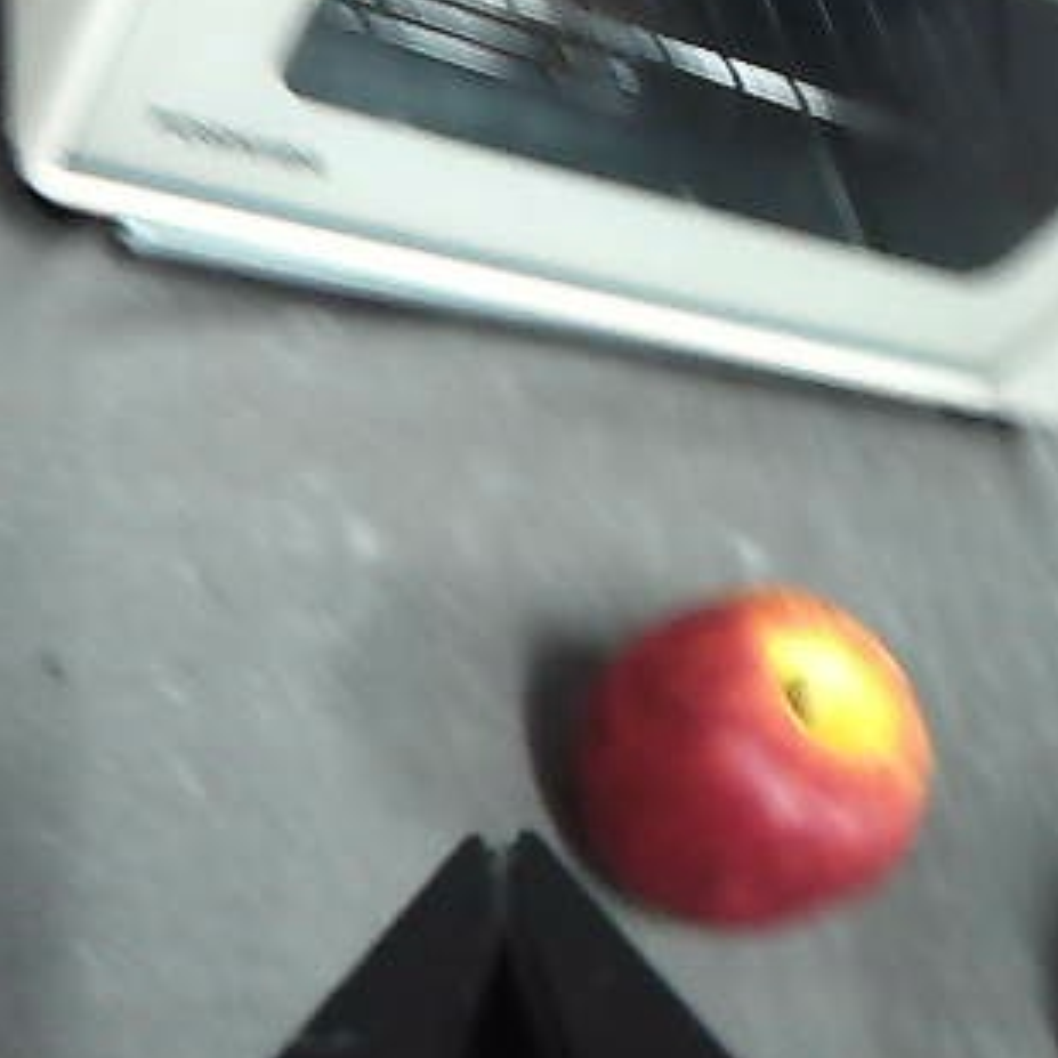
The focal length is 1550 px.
- Turning the camera which way, left or right, would succeed in moving the apple toward the centre of the frame?
- right
- Suppose the apple moved straight down the image without any sideways drift. Would it end up in the left half of the frame?
- no
